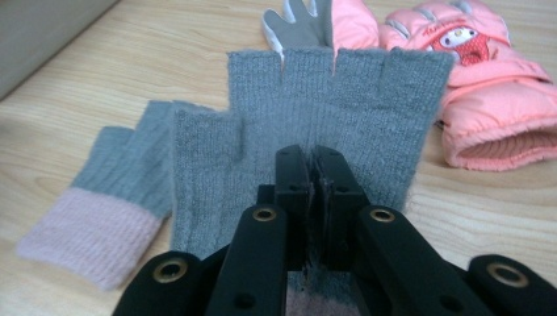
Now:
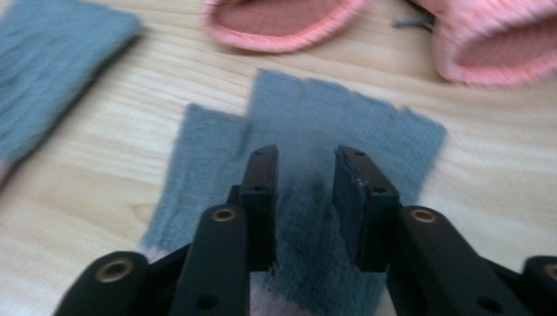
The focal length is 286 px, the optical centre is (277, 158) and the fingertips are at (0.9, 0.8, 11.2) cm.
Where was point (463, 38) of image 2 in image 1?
[460, 147]
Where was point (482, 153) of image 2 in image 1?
[482, 221]
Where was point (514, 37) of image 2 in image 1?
[499, 142]
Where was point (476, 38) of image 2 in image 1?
[467, 147]
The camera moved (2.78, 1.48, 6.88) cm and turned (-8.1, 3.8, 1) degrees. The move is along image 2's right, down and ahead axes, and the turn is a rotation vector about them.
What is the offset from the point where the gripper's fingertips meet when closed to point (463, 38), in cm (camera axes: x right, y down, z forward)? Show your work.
Match in image 1: (460, 147)
Lens distortion: small
With the camera's turn undone = (460, 147) rotated by (8.1, -3.8, -1) degrees = (436, 104)
Shift in y = 104 - 38 = 66 px
Pixels from centre = 104 - 158 = -54 px
Depth = (focal length · move down - pixels from centre · move ahead) / shift = (286 · 1.48 - (-54) · 6.88) / 66 = (423.28 - (-371.52)) / 66 = 794.8 / 66 = 12.0 cm
Right of the camera = (x - centre x) · depth / focal length = (463 - 277) · 12.0 / 286 = 7.8 cm
Down from the camera = (y - centre y) · depth / focal length = (38 - 158) · 12.0 / 286 = -5.0 cm
Offset = (right, down, depth) - fingertips = (7.8, -5.0, 12.0) - (0.9, 0.8, 11.2) = (6.9, -5.8, 0.8) cm
If I closed now, would that point be between the fingertips? no
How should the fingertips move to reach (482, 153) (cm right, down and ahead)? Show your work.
Match in image 1: (482, 221)
Lens distortion: small
With the camera's turn undone = (482, 221) rotated by (8.1, -3.8, -1) degrees = (452, 175)
Shift in x = 452 - 482 = -30 px
Pixels from centre = 452 - 277 = 175 px
Depth = (focal length · move right - pixels from centre · move ahead) / shift = (286 · 2.78 - 175 · 6.88) / (-30) = (795.08 - 1204) / (-30) = -408.92 / (-30) = 13.6 cm
Right of the camera = (x - centre x) · depth / focal length = (482 - 277) · 13.6 / 286 = 9.7 cm
Down from the camera = (y - centre y) · depth / focal length = (153 - 158) · 13.6 / 286 = -0.2 cm
Offset = (right, down, depth) - fingertips = (9.7, -0.2, 13.6) - (0.9, 0.8, 11.2) = (8.8, -1.0, 2.4) cm
If I closed now, would that point be between the fingertips? no
